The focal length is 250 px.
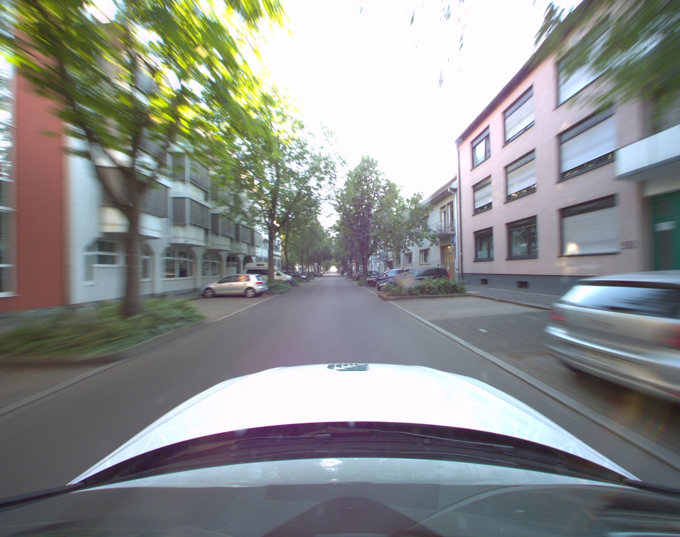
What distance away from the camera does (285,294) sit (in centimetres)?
1810

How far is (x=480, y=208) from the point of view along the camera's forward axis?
16.3 metres

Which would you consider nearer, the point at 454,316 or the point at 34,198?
the point at 454,316

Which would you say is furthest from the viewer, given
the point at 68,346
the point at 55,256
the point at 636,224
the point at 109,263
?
the point at 109,263

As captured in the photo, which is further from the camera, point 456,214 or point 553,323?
point 456,214

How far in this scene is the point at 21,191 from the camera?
8.82 meters

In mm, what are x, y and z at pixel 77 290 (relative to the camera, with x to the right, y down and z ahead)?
(-10992, 965, 10470)

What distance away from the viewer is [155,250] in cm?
1512

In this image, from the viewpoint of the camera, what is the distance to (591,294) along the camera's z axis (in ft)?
10.3

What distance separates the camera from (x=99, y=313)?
5.45 meters

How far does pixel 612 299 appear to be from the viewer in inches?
113

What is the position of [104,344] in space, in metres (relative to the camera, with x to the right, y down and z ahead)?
(-4.59, 1.46, 4.85)

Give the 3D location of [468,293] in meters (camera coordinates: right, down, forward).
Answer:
(6.37, 1.35, 13.11)

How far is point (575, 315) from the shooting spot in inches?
125

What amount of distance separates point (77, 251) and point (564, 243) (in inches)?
784

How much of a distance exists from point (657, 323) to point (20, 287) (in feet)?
50.9

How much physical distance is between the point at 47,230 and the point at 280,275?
15.6 m

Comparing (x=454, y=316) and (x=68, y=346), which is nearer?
(x=68, y=346)

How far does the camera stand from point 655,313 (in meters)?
2.48

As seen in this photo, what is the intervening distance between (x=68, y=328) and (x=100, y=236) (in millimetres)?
9104

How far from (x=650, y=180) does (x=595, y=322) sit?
8.28 m

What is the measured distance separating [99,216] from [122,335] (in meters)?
9.75

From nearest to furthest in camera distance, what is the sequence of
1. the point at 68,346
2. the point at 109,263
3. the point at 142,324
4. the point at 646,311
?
1. the point at 646,311
2. the point at 68,346
3. the point at 142,324
4. the point at 109,263
